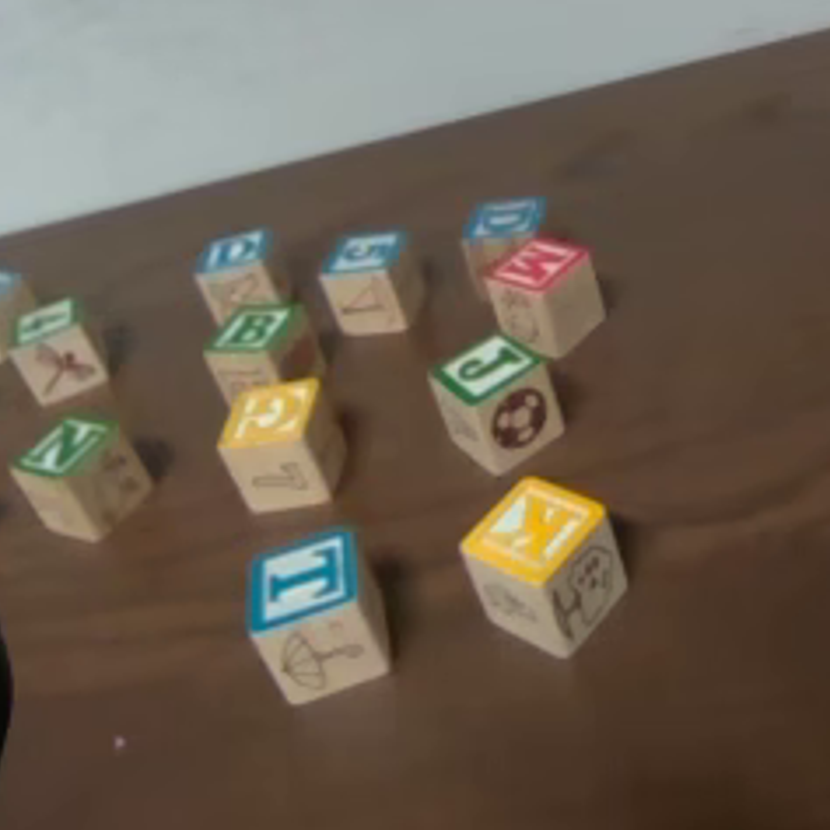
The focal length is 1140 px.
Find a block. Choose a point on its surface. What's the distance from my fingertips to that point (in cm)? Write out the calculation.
Where the fingertips would meet: pixel (554, 678), depth ≈ 9.5 cm
Block: pixel (541, 548), depth ≈ 29.7 cm
Ahead = object depth − fingertip depth = 29.7 − 9.5 = 20.2 cm
Right of the fingertips ≈ -0.4 cm
Down from the fingertips ≈ 4.0 cm
Distance = √(ahead² + right² + down²) = √(20.2² + (-0.4)² + 4.0²) = 20.6 cm
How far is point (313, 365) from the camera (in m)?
0.439
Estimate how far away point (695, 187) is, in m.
0.502
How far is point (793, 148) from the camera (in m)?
0.510
